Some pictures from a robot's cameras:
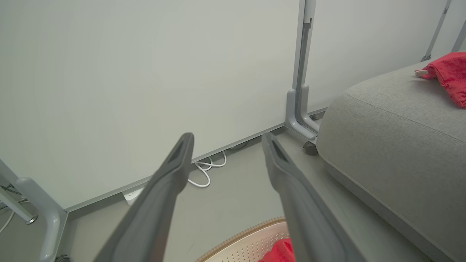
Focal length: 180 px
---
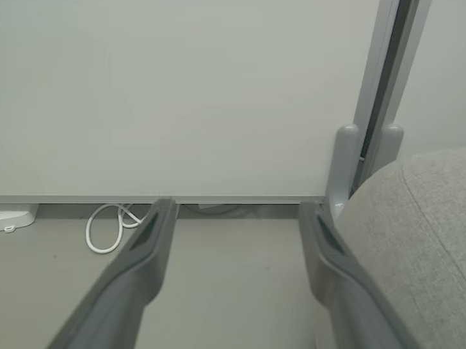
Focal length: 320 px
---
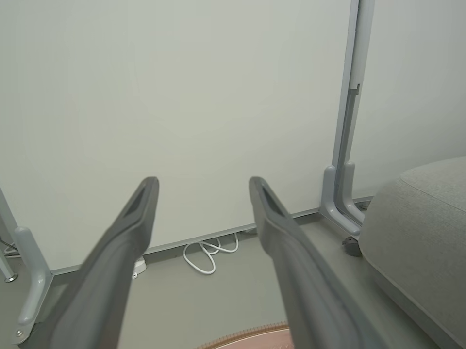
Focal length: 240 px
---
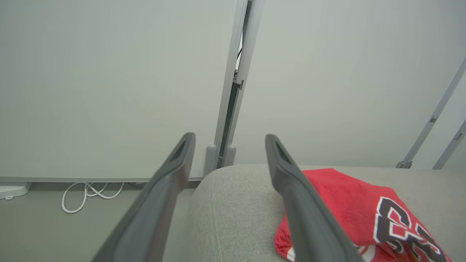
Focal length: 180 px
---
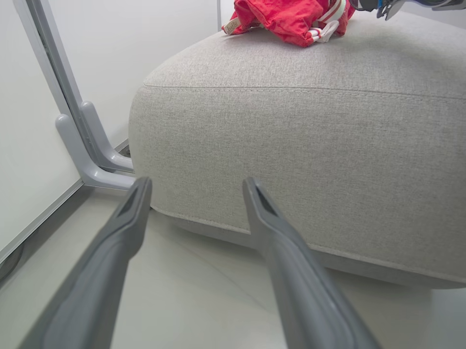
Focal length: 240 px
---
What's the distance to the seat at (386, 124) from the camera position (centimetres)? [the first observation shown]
Maybe 39.6 centimeters.
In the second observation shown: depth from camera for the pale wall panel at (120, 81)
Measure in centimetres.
Its depth is about 53.3 centimeters.
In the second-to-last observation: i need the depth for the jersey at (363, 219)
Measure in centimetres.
About 19.6 centimeters.
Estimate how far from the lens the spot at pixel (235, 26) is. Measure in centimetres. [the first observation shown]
Close to 54.8 centimeters.
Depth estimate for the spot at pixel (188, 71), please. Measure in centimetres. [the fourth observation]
Around 56.7 centimeters.
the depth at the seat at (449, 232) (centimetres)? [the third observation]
About 44.1 centimeters.
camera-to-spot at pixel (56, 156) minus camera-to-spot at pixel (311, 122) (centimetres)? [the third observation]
Just about -20.8 centimeters.
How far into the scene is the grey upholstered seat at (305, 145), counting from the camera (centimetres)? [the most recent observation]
I'd estimate 27.4 centimeters.
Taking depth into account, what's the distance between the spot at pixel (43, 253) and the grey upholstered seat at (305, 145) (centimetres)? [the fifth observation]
approx 58.6 centimeters
